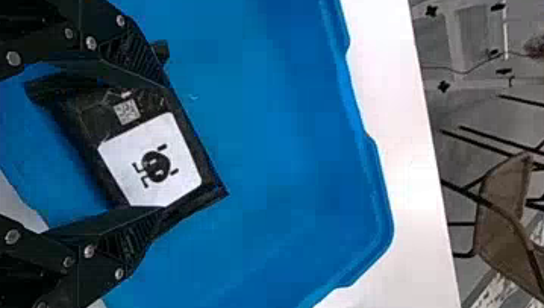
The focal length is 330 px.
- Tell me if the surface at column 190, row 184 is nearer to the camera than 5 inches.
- No.
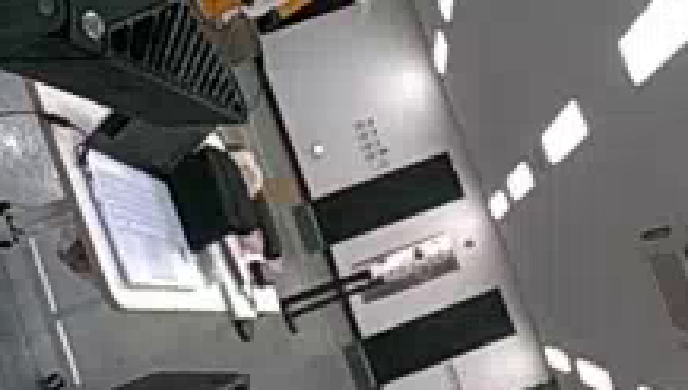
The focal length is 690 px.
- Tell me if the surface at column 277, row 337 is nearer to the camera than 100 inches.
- No.
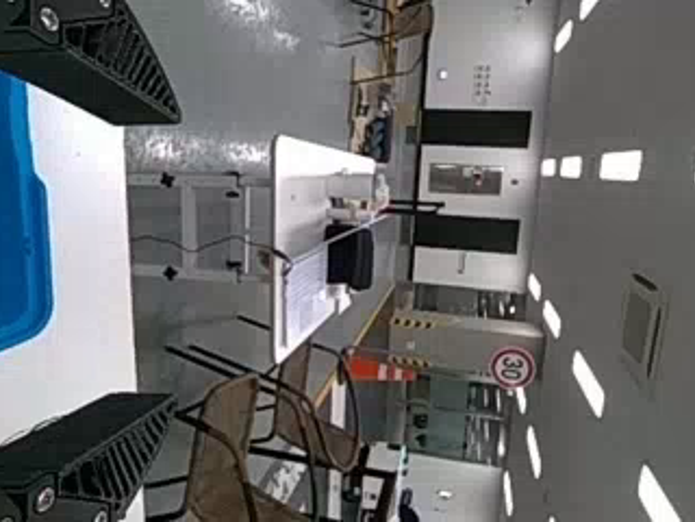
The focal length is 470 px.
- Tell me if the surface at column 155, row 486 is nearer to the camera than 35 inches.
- No.
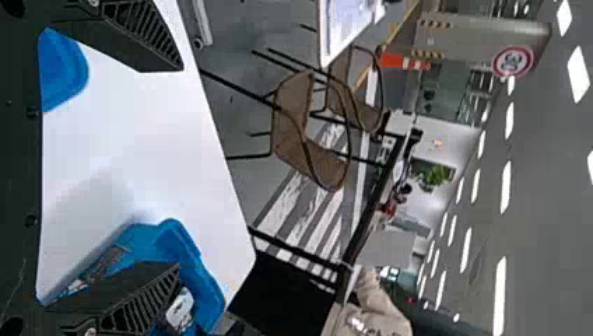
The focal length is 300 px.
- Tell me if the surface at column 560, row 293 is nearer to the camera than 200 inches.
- Yes.
